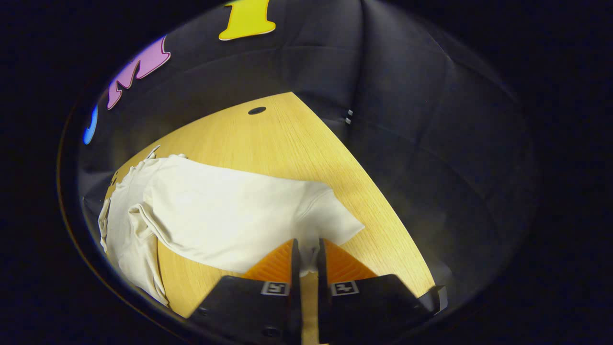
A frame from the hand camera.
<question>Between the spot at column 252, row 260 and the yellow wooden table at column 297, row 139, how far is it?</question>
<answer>approximately 23.3 centimetres</answer>
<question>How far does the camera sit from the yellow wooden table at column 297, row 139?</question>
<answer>approximately 27.7 centimetres</answer>
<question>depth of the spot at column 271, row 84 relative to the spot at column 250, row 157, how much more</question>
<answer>approximately 22.4 centimetres</answer>
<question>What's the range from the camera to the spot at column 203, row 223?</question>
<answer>approximately 16.4 centimetres</answer>
